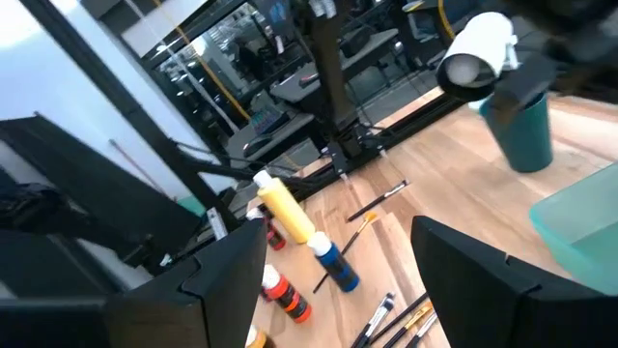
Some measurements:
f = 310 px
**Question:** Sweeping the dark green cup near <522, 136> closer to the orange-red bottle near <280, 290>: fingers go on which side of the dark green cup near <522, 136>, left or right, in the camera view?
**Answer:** right

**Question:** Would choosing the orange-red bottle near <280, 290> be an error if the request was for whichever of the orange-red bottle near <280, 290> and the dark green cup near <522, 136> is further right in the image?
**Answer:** yes

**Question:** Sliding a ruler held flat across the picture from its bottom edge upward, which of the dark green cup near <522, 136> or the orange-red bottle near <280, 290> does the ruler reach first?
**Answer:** the orange-red bottle

